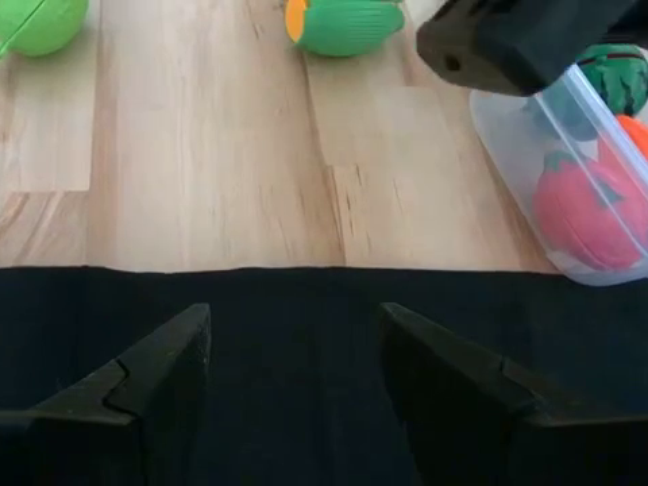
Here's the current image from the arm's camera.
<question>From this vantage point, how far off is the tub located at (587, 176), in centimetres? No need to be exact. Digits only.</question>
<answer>22</answer>
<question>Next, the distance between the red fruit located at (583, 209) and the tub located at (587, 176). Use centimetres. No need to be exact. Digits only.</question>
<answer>2</answer>
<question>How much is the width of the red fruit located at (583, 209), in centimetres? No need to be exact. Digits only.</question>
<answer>6</answer>
